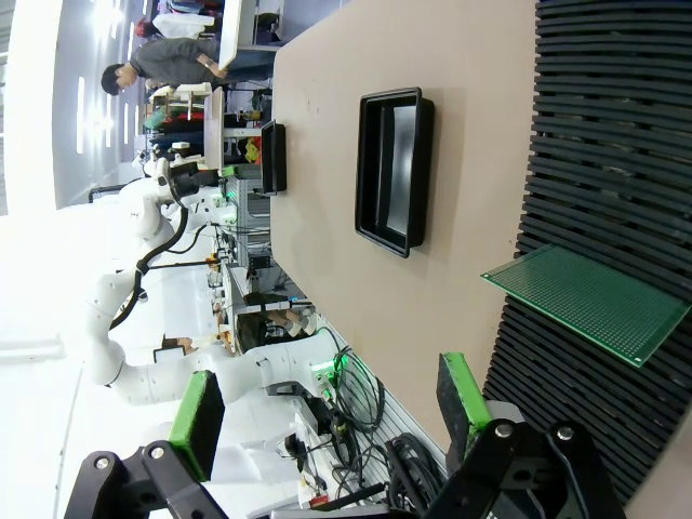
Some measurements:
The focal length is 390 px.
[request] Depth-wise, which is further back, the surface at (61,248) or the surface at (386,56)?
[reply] surface at (61,248)
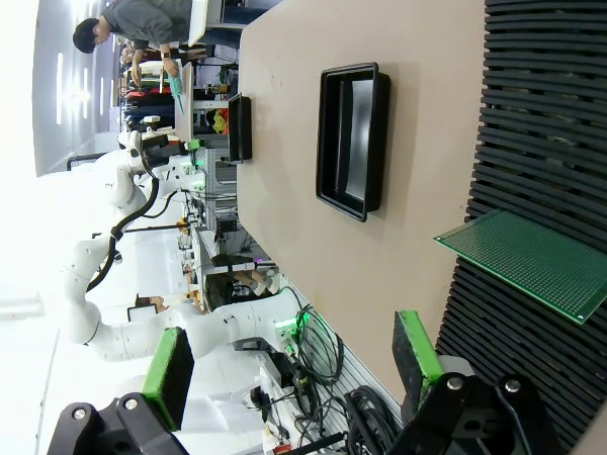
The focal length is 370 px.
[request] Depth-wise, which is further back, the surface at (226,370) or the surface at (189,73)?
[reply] surface at (226,370)
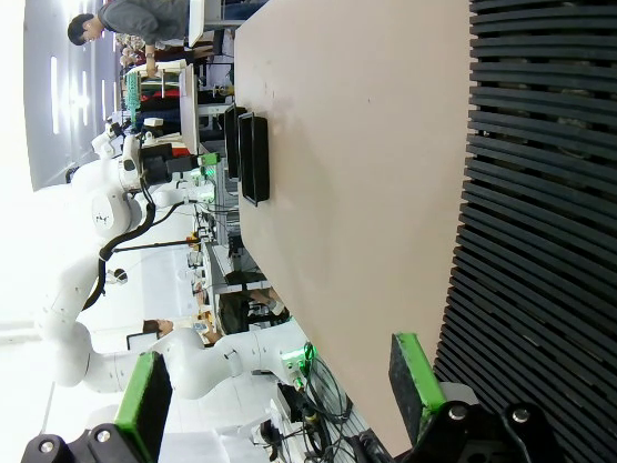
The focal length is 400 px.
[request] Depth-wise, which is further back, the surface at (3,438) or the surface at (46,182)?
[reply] surface at (46,182)
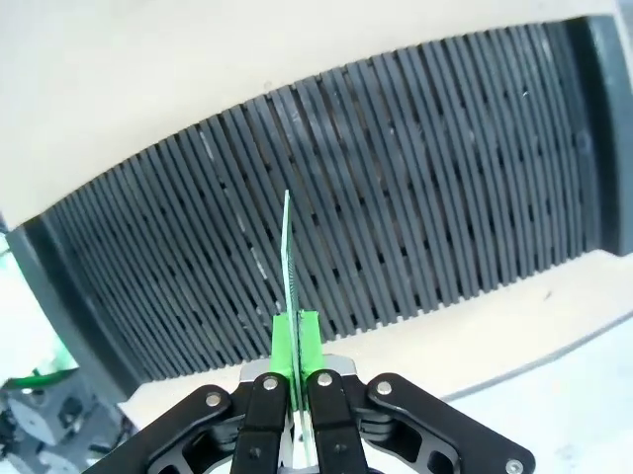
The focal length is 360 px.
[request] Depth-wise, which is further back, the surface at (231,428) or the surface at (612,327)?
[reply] surface at (612,327)
